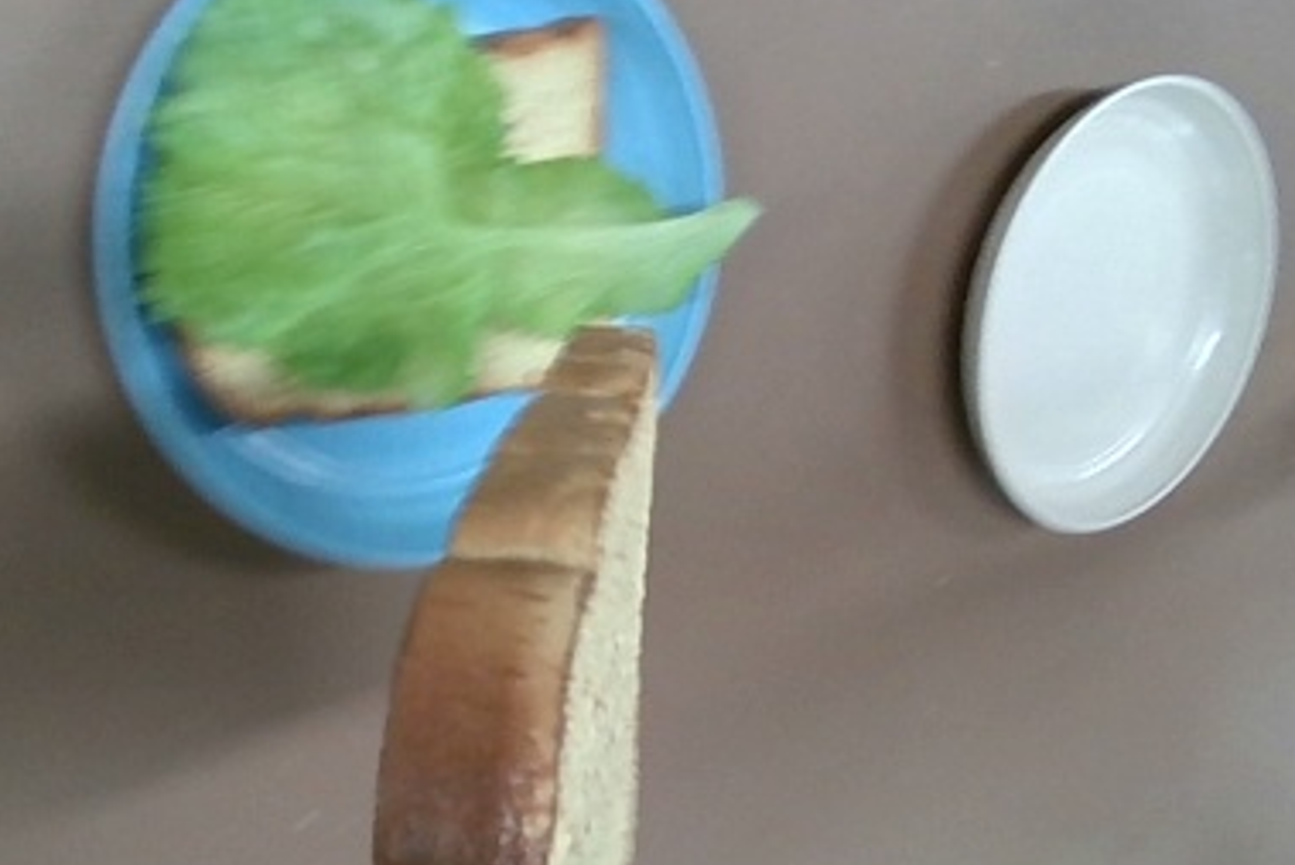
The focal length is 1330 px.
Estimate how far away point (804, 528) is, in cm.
54.3
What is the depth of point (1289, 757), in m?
0.83
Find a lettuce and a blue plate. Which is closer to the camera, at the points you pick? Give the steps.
Lettuce: at (343, 223), depth ≈ 36.8 cm
Blue plate: at (350, 490), depth ≈ 41.4 cm
Compare the depths: 36.8 < 41.4
Answer: lettuce
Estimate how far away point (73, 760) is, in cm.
40.0
